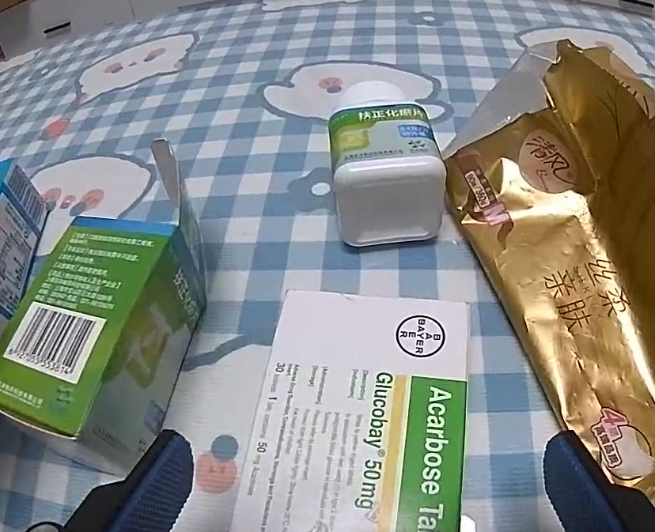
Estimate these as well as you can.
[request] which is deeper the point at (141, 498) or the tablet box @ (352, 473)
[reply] The tablet box @ (352, 473).
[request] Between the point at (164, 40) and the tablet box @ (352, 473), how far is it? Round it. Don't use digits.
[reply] Thirty-seven centimetres.
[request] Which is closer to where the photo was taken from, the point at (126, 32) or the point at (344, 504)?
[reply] The point at (344, 504).
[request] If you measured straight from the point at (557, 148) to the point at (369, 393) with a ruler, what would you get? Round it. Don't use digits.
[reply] Twelve centimetres.
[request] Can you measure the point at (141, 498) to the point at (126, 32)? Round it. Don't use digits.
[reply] Forty-three centimetres.
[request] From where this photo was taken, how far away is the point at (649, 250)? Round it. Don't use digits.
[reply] Fourteen centimetres.
